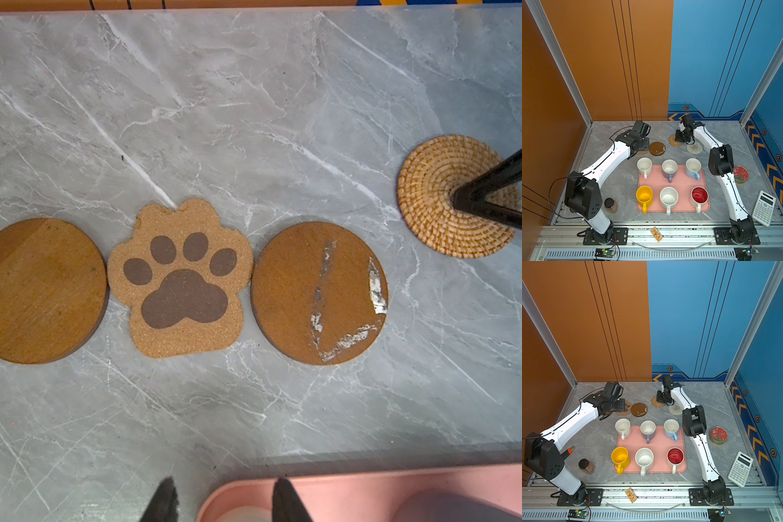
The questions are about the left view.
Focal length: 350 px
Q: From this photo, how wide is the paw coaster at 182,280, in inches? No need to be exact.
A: Around 4 in
